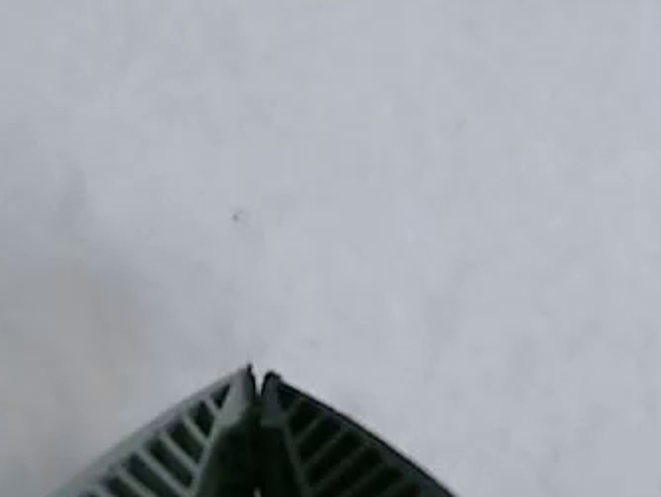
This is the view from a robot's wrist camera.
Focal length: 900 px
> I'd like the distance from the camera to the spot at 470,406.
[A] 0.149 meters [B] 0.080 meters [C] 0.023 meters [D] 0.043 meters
A
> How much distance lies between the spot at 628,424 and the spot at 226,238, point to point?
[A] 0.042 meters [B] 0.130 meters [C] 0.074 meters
C
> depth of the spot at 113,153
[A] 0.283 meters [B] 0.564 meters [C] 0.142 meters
C
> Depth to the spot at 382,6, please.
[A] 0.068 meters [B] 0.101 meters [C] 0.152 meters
C
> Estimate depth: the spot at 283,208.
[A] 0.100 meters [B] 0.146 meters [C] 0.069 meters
B
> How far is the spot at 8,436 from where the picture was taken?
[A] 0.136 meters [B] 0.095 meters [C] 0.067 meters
A
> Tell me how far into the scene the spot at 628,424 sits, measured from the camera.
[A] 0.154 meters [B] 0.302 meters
A
